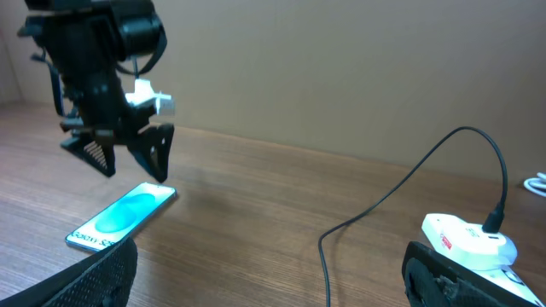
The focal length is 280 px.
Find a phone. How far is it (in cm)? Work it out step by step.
Location: (114, 224)
Edge pixels: (81, 247), (167, 187)
Apparent size = √((167 - 81)² + (247 - 187)²) = 105 px
True size ≈ 14.4 cm
Depth = focal length × true size / apparent size = 280 × 14.4 / 105 = 38.4 cm
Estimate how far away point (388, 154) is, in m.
0.595
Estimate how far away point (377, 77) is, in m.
0.541
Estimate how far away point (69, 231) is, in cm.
35.3
